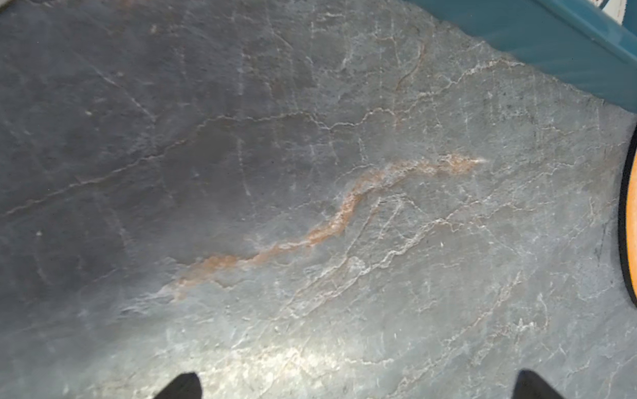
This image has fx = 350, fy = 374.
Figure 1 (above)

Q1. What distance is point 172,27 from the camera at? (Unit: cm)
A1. 13.0

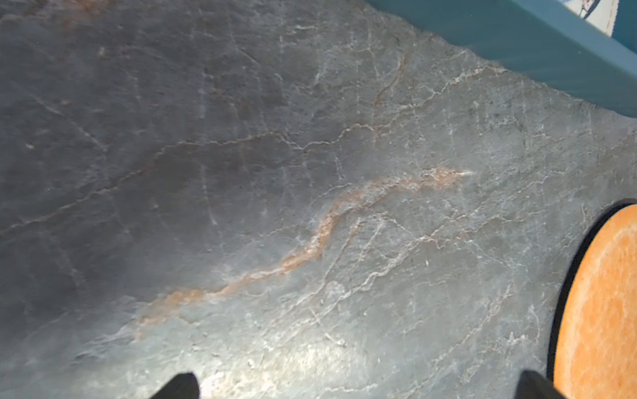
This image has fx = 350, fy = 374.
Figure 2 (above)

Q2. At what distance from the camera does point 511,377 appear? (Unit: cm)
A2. 22.8

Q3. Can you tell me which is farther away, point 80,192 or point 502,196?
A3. point 502,196

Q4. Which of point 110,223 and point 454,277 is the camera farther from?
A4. point 454,277

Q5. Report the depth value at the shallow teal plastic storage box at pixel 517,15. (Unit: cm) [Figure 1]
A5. 13.5

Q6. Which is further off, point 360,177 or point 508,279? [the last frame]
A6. point 508,279

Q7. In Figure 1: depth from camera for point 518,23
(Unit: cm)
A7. 14.4

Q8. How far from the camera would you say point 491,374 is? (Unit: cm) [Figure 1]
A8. 22.2

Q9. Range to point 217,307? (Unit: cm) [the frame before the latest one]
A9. 14.5

